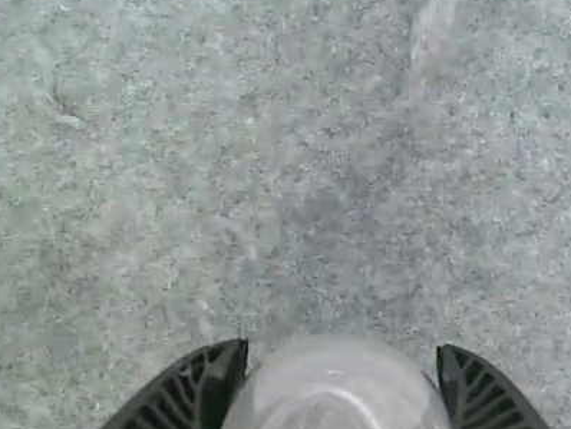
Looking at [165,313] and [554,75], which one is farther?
[554,75]

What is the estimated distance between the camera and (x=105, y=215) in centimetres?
27.8

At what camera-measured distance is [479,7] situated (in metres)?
0.32

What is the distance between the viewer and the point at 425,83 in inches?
11.90

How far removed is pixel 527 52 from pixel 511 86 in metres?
0.02

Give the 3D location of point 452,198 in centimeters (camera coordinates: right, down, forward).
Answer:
(7.3, -0.7, 27.9)

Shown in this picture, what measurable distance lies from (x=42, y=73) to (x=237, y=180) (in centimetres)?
10.3

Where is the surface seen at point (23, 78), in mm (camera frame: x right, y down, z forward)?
(-116, -60, 306)

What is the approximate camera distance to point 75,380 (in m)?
0.25

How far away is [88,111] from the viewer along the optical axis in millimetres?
299

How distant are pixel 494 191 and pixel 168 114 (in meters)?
0.15

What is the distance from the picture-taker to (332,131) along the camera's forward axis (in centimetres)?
29.3

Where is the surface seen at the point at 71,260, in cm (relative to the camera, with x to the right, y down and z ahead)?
(-8.6, 1.9, 27.1)

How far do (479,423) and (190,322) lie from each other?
170 millimetres

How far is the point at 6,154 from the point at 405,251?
0.17 metres

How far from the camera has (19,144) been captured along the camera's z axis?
11.52 inches

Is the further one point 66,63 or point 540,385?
point 66,63

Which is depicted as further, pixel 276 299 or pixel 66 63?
pixel 66 63

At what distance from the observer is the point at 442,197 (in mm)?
279

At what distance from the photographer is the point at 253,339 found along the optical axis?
0.26 m

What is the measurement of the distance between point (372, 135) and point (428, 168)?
0.096 feet
